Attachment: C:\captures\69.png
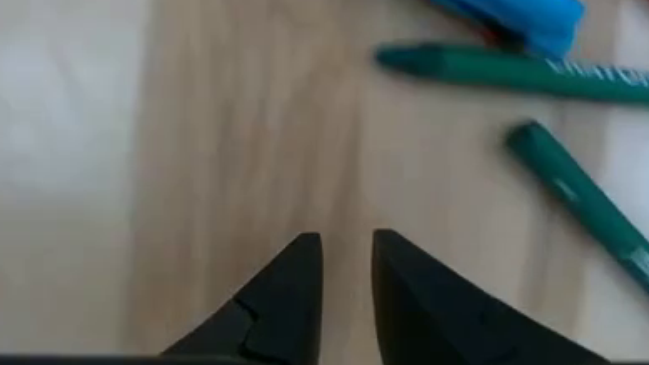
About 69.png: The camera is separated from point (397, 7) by 12 cm.
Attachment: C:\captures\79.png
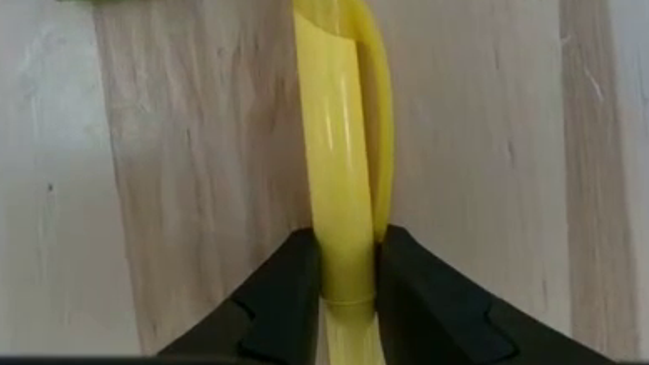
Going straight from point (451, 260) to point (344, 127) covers 3 cm.
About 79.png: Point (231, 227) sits 10 cm from the camera.
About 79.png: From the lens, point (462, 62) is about 9 cm away.
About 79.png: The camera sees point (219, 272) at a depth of 10 cm.
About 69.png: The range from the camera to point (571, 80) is 12 cm.
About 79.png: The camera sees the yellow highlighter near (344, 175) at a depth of 9 cm.
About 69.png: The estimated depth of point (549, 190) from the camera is 13 cm.
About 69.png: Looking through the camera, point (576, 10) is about 11 cm away.
